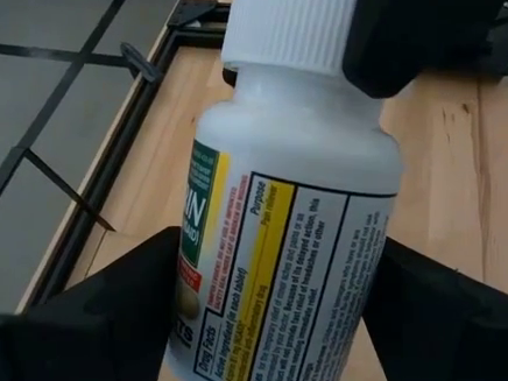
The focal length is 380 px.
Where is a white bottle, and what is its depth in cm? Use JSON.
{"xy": [296, 168], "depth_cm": 7.2}
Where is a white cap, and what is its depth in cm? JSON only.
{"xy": [294, 2], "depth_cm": 7.1}
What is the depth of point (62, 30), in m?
2.06
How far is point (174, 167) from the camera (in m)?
0.44
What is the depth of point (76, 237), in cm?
39.5
